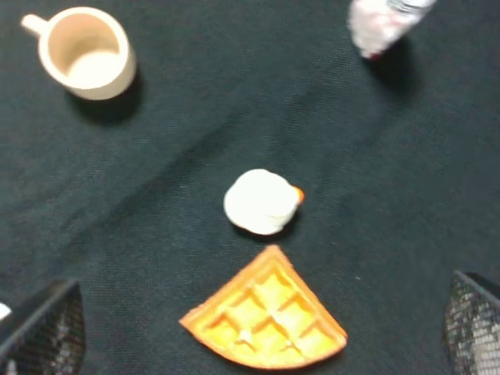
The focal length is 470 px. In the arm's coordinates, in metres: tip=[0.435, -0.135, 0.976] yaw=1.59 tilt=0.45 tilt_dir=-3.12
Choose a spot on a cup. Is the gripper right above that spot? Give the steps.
Cup: at (86, 52)
Where the gripper would land: (243, 244)
Error right in the picture ~ -0.116 m
Error up in the picture ~ 0.141 m
Picture right, in the arm's axes = (cos(yaw), sin(yaw)) = (cos(1.59), sin(1.59)) = (-0.019, 1.000)
Picture up, in the arm's axes = (-sin(yaw), cos(yaw)) = (-1.000, -0.019)
Move = error right * picture right + error up * picture up = -0.116 * (-0.019, 1.000) + 0.141 * (-1.000, -0.019) = (-0.139, -0.119) m
Target = tip + move = (0.435, -0.135) + (-0.139, -0.119) = (0.296, -0.254) m
Distance to move = sqrt((-0.139)**2 + (-0.119)**2) = 0.183 m
Lined up (within 0.02 m)? 0.183 >= 0.02, so no
